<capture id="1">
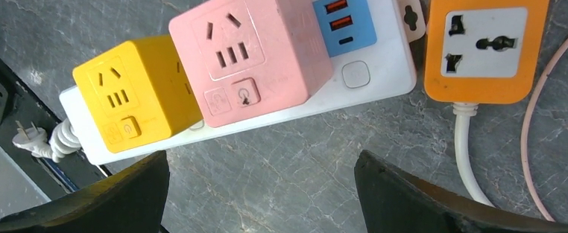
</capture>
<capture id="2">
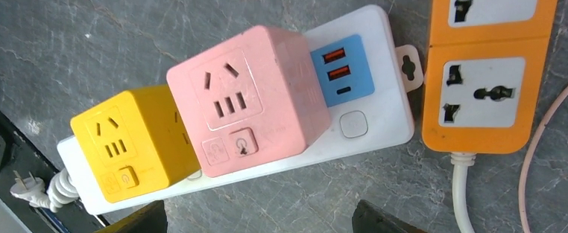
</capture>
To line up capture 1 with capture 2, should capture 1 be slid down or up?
down

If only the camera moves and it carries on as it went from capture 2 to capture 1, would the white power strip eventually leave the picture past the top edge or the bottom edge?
the top edge

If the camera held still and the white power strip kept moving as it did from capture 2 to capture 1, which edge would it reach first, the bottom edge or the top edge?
the top edge

